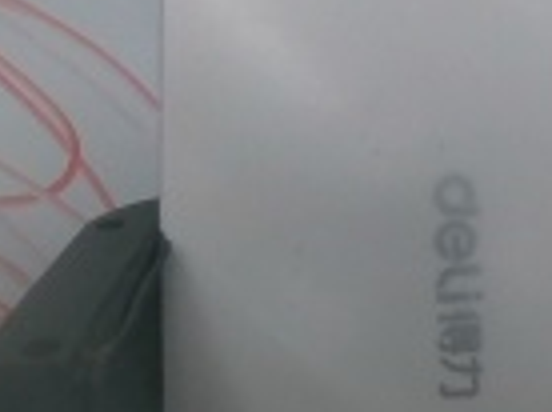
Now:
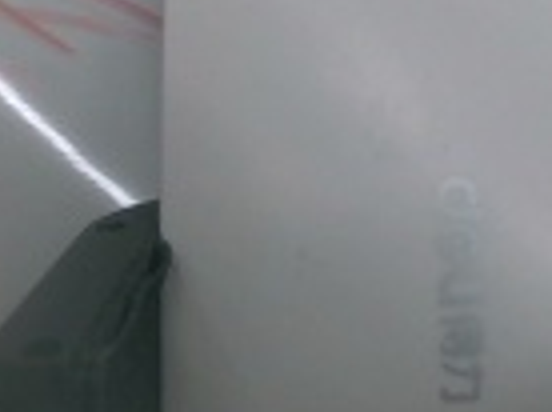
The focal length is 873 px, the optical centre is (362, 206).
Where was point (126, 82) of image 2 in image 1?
out of view
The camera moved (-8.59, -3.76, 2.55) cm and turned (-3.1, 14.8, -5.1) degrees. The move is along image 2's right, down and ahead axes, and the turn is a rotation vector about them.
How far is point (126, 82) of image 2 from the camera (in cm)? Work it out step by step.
Same point in image 1: out of view, so can't triangulate
Depth: about 12.1 cm
